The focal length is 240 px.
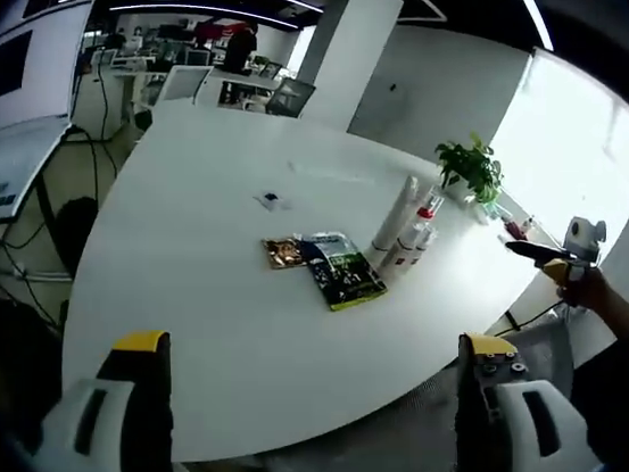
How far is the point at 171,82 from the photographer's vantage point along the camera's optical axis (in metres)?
1.14

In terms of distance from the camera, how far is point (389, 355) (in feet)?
0.98

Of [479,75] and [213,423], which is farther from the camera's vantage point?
[479,75]

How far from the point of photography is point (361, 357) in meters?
0.29

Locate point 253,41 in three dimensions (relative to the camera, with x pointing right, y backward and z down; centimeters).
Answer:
(-106.1, -299.6, -329.5)

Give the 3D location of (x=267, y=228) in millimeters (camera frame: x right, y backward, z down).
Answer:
(-83, -422, -14)

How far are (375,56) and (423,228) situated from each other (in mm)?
3184

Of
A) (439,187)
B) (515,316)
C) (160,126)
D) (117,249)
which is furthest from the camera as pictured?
(515,316)

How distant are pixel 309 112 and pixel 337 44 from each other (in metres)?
0.97

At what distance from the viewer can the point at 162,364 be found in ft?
0.25

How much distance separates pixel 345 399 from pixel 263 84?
2.75 meters

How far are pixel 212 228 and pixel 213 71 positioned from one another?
2.92m

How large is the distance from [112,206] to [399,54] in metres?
4.16

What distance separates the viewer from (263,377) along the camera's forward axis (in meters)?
0.23

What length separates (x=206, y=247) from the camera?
1.116 ft

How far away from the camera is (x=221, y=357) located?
0.23 m

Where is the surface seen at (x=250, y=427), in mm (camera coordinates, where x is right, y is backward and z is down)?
(-65, -180, 194)

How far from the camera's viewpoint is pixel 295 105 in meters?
2.07

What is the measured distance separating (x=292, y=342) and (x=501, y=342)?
239mm

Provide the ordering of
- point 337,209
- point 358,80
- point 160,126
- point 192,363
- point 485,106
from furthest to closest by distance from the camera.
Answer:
point 358,80 > point 485,106 > point 160,126 > point 337,209 > point 192,363

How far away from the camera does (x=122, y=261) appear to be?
0.26 metres

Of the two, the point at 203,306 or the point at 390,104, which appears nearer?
the point at 203,306

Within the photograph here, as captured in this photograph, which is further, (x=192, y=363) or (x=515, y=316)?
(x=515, y=316)
